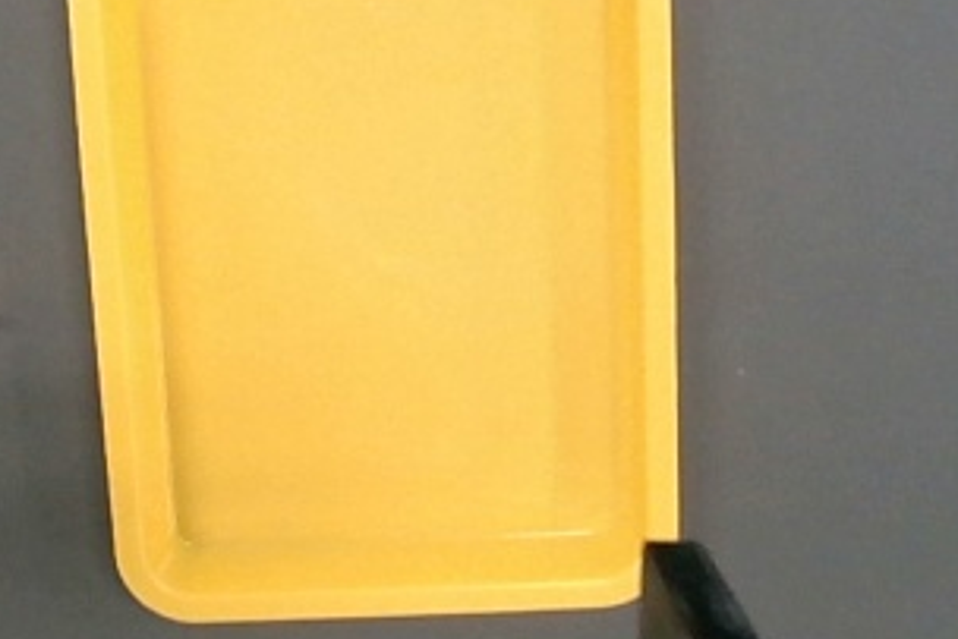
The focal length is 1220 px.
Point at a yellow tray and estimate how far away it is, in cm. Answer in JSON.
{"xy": [379, 250], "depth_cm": 58.1}
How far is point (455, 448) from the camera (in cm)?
59.5
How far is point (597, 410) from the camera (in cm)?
59.0
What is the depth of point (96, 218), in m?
0.554
